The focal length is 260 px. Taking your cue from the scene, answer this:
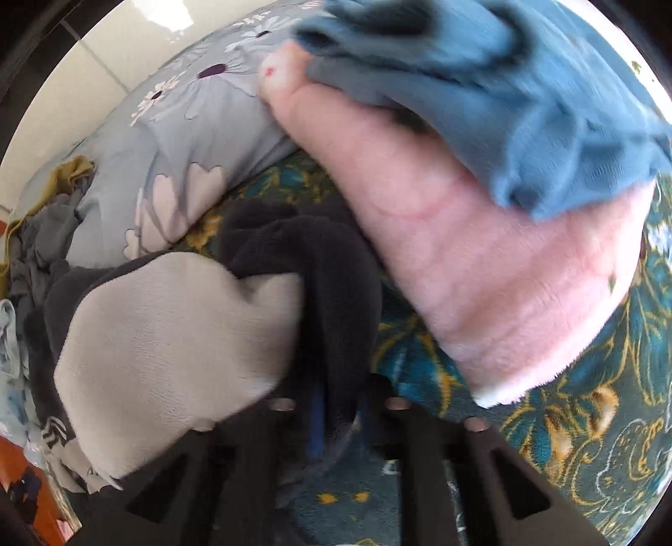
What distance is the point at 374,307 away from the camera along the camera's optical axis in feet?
0.34

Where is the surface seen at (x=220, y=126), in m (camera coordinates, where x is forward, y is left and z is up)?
(0.170, 0.097, 0.139)

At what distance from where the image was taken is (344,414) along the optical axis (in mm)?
95

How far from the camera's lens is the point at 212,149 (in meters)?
0.18

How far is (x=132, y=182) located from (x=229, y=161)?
0.446 ft

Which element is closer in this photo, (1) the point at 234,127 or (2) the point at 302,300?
(2) the point at 302,300

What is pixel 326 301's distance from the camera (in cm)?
10.1

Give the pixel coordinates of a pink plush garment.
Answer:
[483, 252]

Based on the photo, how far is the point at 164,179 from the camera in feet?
0.61

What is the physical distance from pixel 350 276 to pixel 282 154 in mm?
151

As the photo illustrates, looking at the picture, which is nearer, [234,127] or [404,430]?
[404,430]

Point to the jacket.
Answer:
(319, 294)

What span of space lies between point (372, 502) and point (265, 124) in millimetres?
276

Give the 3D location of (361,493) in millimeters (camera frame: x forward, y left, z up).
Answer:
(118, -15, -118)

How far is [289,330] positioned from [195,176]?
0.17m

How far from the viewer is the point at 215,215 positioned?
20.1 centimetres

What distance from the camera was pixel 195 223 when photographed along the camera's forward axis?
20.7 centimetres

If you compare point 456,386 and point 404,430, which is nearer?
point 404,430

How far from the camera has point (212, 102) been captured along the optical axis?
0.571 ft

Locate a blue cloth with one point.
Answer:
(525, 84)
